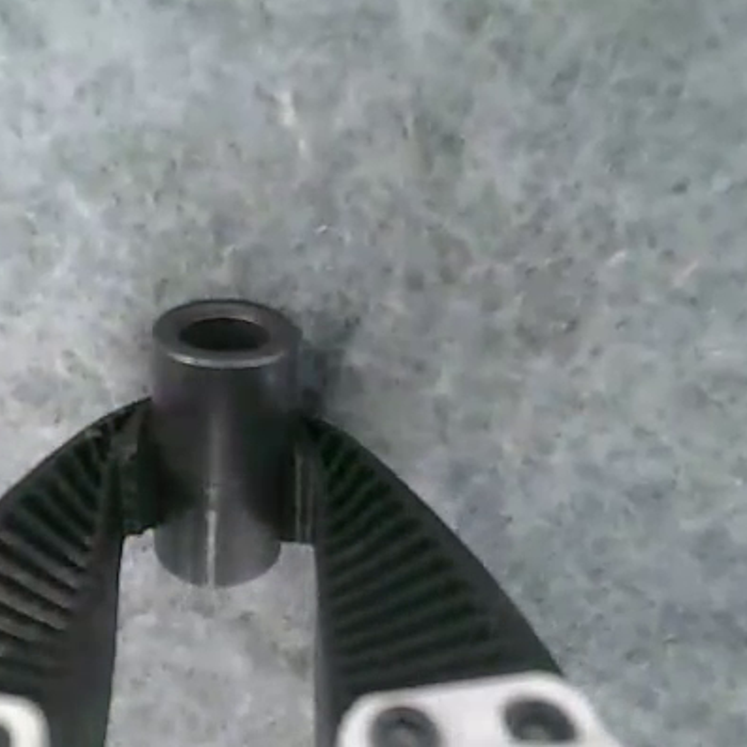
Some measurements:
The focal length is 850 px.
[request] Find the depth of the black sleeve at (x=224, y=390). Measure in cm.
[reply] 10.5
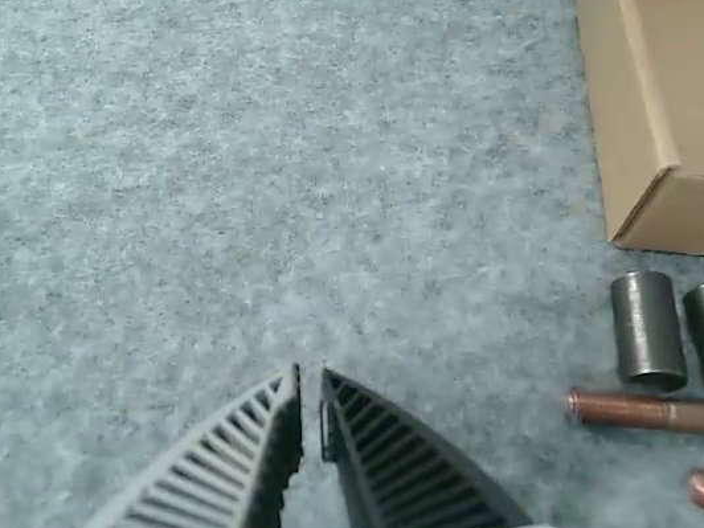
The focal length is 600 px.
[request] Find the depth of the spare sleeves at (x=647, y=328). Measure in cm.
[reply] 17.2
